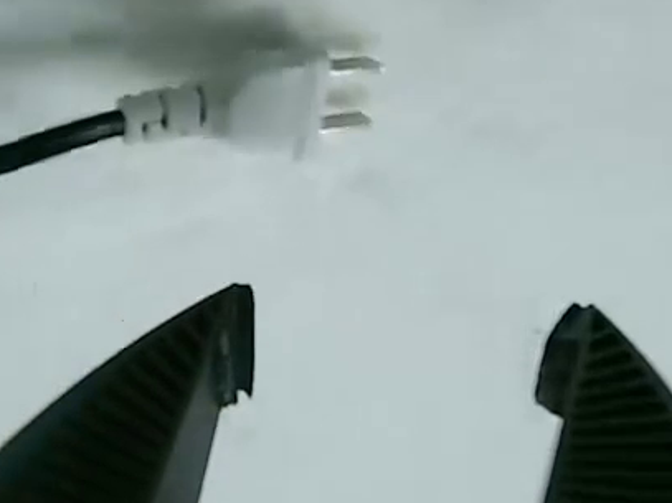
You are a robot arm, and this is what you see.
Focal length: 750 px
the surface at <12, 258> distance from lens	15.0 centimeters
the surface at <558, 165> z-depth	21.0 centimeters
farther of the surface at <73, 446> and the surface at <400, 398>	the surface at <400, 398>
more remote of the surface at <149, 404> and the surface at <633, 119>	the surface at <633, 119>
